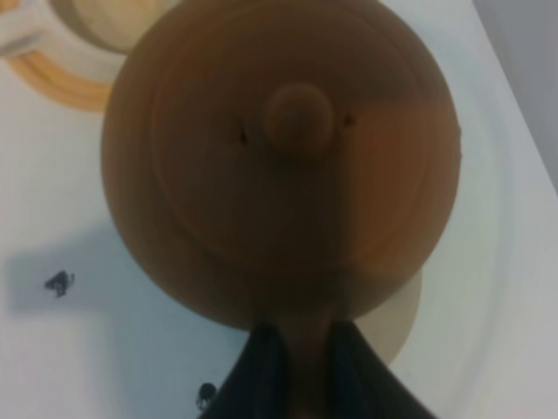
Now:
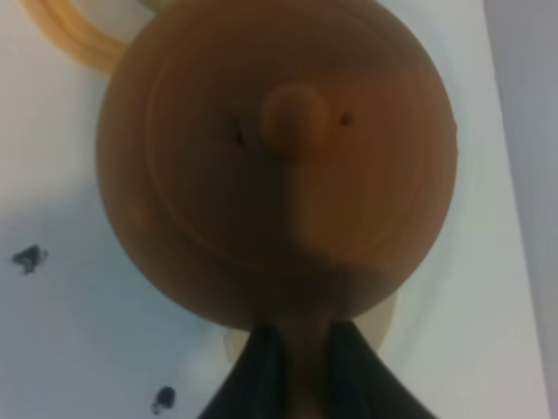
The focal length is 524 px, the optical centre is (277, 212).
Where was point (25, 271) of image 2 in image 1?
[58, 295]
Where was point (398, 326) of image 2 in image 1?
[437, 301]
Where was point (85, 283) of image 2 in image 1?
[112, 298]
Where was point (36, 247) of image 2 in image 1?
[63, 272]
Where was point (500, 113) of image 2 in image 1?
[513, 73]
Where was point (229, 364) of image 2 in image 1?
hidden
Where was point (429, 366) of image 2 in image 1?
[481, 338]
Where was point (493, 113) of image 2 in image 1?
[505, 74]
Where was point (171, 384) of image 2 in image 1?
[211, 381]
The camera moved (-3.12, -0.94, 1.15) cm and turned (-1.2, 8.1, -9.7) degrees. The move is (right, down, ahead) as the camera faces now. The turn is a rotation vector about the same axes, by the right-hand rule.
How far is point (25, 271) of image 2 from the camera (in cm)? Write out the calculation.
Same point in image 1: (58, 295)
Lens distortion: small
Without the rotation = (58, 295) rotated by (1.2, -8.1, 9.7) degrees = (-45, 242)
Disparity in x = -45 − 25 = -70 px
Pixels from centre = -45 − 277 = -322 px
Depth = (focal length × move right − pixels from centre × move ahead) / disparity = (524 × (-3.12) − (-322) × 1.15) / (-70) = (-1634.88 − (-370.3)) / (-70) = -1264.58 / (-70) = 18.1 cm
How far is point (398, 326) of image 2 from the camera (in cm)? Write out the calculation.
Same point in image 1: (437, 301)
Lens distortion: small
Without the rotation = (437, 301) rotated by (1.2, -8.1, 9.7) degrees = (343, 306)
Disparity in x = 343 − 398 = -55 px
Pixels from centre = 343 − 277 = 66 px
Depth = (focal length × move right − pixels from centre × move ahead) / disparity = (524 × (-3.12) − 66 × 1.15) / (-55) = (-1634.88 − 75.9) / (-55) = -1710.78 / (-55) = 31.1 cm
